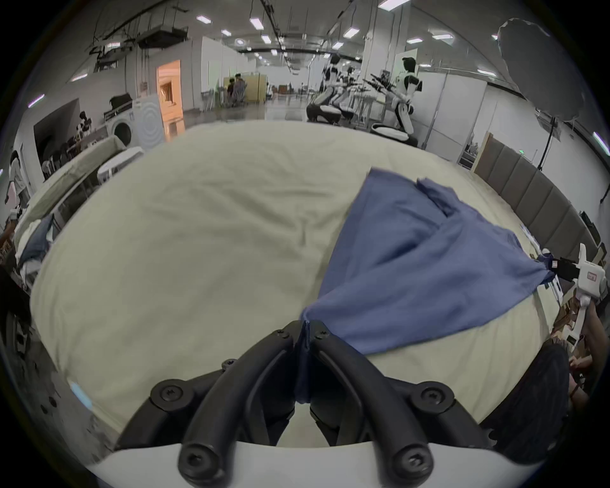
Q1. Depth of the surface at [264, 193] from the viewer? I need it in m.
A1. 0.280m

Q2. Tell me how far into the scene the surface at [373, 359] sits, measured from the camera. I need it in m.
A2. 0.139m

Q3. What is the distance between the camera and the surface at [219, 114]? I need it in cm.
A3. 415.2cm

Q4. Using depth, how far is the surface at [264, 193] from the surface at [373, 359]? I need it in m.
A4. 0.271m

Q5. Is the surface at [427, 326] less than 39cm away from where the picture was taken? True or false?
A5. true

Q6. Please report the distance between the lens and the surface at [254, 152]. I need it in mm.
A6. 412mm

